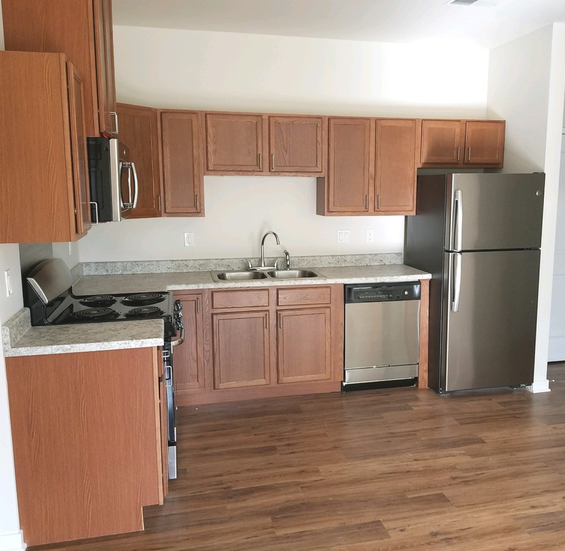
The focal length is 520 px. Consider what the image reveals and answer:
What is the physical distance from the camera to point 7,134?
6.71ft

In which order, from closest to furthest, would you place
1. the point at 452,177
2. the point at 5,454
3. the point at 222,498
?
the point at 5,454 < the point at 222,498 < the point at 452,177

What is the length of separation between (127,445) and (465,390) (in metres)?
2.70

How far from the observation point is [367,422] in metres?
3.49

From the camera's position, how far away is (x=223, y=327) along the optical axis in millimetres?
3717

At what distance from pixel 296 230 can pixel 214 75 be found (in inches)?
53.7

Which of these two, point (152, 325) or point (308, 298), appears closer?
point (152, 325)

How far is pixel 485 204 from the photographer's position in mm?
3724

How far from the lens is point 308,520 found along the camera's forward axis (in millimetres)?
2440

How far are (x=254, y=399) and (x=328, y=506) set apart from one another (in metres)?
1.43

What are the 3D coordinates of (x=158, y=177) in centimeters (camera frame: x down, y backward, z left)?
(-70, -367, 88)

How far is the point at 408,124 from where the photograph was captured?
4.05 metres

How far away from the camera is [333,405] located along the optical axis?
3771 millimetres

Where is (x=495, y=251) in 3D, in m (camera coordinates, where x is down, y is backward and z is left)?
(-0.18, -3.80, -1.57)

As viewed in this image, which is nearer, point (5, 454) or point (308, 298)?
point (5, 454)

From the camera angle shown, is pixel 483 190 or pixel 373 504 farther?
pixel 483 190

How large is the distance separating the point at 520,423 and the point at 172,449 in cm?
230

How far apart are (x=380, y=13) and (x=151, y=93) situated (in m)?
1.75

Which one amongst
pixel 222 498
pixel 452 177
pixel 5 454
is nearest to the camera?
pixel 5 454

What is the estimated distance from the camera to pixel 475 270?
12.4 ft

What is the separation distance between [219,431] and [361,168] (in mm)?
2221

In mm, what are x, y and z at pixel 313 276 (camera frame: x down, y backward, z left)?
(5, -4098, -245)

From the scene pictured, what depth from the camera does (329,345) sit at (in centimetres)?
392
